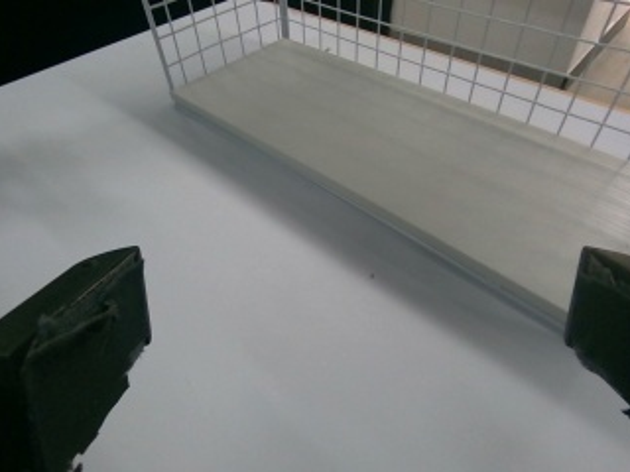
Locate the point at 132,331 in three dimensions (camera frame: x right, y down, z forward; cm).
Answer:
(-3.4, 1.8, 8.0)

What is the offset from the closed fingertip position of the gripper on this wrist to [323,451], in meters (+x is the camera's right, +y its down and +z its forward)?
(-0.006, 0.095, 0.088)

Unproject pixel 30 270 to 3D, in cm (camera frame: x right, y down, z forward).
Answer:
(-19.0, 2.3, 28.5)

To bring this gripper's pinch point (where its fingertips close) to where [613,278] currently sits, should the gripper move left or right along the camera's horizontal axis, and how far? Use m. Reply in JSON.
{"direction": "right", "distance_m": 0.044}

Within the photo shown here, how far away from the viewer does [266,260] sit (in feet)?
0.918

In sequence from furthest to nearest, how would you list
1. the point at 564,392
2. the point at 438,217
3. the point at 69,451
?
the point at 438,217
the point at 564,392
the point at 69,451

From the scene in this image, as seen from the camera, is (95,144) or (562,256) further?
(95,144)

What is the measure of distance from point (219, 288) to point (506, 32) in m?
1.663

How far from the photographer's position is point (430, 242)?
267mm

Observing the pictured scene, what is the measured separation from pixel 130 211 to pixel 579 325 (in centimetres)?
30.5

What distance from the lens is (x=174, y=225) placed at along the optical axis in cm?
30.6

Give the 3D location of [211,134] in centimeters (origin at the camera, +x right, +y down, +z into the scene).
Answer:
(-9.2, -9.0, 38.0)

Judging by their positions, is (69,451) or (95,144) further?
(95,144)

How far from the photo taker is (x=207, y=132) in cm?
38.2

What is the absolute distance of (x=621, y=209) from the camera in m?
0.271

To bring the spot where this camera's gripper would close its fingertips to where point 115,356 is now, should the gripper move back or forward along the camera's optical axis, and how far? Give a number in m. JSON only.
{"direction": "back", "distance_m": 0.039}

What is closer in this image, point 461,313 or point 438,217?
point 461,313

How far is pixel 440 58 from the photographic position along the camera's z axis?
441 millimetres

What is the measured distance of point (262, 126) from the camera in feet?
1.174

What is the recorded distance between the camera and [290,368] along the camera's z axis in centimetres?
22.8

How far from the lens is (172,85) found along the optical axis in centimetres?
41.2

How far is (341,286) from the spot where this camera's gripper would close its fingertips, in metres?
0.152

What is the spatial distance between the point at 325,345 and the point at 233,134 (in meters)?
0.210

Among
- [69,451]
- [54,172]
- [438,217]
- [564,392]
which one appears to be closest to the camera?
[69,451]

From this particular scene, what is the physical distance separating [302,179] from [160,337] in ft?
0.507

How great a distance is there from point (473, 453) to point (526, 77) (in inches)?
66.99

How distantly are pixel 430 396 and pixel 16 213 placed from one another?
1.047 ft
